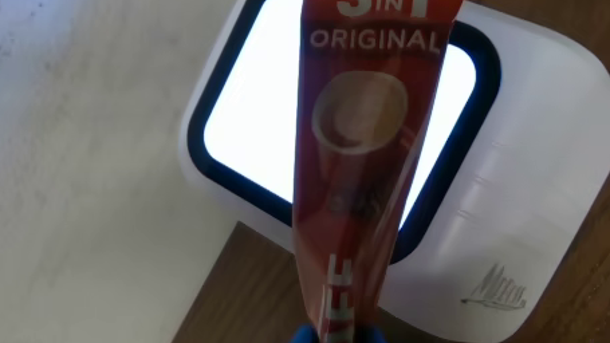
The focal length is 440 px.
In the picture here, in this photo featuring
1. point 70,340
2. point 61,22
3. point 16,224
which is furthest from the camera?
point 70,340

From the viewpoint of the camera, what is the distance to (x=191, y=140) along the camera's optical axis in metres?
0.157

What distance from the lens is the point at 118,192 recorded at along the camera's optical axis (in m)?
0.208

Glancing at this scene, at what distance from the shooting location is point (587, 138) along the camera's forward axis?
0.389 ft

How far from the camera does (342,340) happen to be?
80 mm

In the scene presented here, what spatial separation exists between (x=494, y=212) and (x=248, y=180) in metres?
0.076

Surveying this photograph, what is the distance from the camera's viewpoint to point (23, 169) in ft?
0.588

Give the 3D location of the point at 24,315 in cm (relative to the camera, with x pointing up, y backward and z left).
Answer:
(-6.7, -20.7, 13.0)

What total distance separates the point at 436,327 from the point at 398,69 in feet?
0.265

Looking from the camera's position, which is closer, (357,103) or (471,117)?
(357,103)

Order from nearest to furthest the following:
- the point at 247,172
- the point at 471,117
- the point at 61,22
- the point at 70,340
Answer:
the point at 471,117 → the point at 247,172 → the point at 61,22 → the point at 70,340

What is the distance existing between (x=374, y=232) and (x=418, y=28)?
0.117ft

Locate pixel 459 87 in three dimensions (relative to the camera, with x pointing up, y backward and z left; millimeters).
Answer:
(23, -120, -43)

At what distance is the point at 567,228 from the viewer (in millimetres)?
137

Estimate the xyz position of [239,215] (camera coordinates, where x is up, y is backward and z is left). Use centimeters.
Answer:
(-1.4, -14.5, 2.1)

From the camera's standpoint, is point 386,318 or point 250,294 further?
point 250,294

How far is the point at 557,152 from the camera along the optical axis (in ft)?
0.366

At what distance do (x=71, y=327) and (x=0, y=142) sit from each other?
10.6 cm

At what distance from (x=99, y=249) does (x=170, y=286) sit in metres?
0.052

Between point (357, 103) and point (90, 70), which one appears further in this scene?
point (90, 70)

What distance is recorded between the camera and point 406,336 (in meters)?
0.177

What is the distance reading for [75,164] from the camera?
191 millimetres

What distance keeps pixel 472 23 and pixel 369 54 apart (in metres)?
0.062
